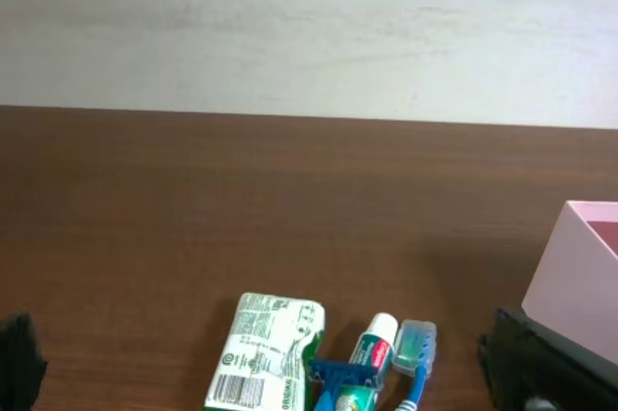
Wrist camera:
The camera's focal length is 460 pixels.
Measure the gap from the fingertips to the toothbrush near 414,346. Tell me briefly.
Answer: Around 0.223 m, I'd say.
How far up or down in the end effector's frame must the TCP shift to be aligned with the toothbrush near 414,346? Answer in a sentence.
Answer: You'd move 0.149 m down.
